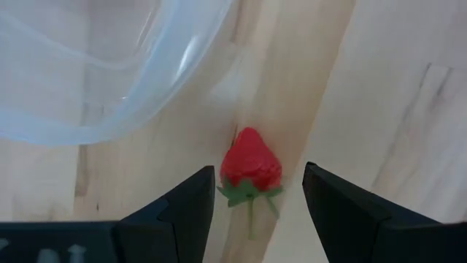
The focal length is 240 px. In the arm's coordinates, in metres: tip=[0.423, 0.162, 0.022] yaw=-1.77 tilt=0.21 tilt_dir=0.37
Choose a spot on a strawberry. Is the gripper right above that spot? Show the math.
Strawberry: at (250, 167)
Going straight down, the gripper lands at: (257, 174)
Error right in the image ≈ -0.004 m
Error up in the image ≈ 0.003 m
Image right, in the arm's axes = (cos(yaw), sin(yaw)) = (cos(-1.77), sin(-1.77)) = (-0.198, -0.980)
Image up, in the arm's axes = (-sin(yaw), cos(yaw)) = (0.980, -0.198)
Move = error right × image right + error up × image up = -0.004 × (-0.198, -0.980) + 0.003 × (0.980, -0.198) = (0.004, 0.003) m
Target = tip + move = (0.423, 0.162) + (0.004, 0.003) = (0.427, 0.165) m
Length of the move = √(0.004² + 0.003²) = 0.005 m
Lined up (within 0.02 m)? 0.005 < 0.02, so yes
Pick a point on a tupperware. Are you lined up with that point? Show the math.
Tupperware: at (109, 66)
Going straight down, the gripper lands at: (257, 174)
Error right in the image ≈ -0.080 m
Error up in the image ≈ 0.052 m
Image right, in the arm's axes = (cos(yaw), sin(yaw)) = (cos(-1.77), sin(-1.77)) = (-0.198, -0.980)
Image up, in the arm's axes = (-sin(yaw), cos(yaw)) = (0.980, -0.198)
Move = error right × image right + error up × image up = -0.080 × (-0.198, -0.980) + 0.052 × (0.980, -0.198) = (0.067, 0.068) m
Target = tip + move = (0.423, 0.162) + (0.067, 0.068) = (0.490, 0.230) m
Length of the move = √(0.067² + 0.068²) = 0.095 m
Lined up (within 0.02 m)? 0.095 ≥ 0.02, so no
